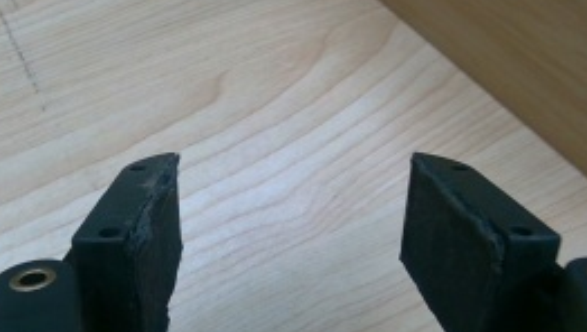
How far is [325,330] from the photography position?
142mm

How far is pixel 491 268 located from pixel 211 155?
0.12m

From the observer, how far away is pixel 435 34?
21.6cm

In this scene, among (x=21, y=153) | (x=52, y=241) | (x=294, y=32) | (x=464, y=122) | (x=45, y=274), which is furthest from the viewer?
(x=294, y=32)

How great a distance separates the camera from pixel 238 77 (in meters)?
0.20

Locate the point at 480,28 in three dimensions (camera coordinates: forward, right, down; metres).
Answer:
(0.195, 0.071, -0.052)

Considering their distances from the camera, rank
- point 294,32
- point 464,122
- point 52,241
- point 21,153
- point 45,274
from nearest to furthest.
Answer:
point 45,274
point 52,241
point 21,153
point 464,122
point 294,32

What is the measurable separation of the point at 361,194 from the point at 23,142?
127mm

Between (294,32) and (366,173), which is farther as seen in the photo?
(294,32)

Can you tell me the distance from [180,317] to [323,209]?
6.0cm

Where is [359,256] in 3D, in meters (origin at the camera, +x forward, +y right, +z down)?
(0.157, 0.021, 0.030)

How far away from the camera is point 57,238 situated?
15.4 centimetres

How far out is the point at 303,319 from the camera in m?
0.14

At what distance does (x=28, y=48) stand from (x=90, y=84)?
0.04 metres

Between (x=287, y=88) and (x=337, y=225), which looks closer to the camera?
(x=337, y=225)

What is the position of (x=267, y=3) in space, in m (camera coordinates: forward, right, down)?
(0.234, -0.013, -0.076)

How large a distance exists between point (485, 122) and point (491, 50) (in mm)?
27

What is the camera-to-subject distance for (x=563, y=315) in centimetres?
7.2

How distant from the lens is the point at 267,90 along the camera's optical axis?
200 mm

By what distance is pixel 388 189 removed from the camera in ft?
0.57

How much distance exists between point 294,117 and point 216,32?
2.39 inches

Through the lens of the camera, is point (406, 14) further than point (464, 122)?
Yes

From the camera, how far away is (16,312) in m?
0.06
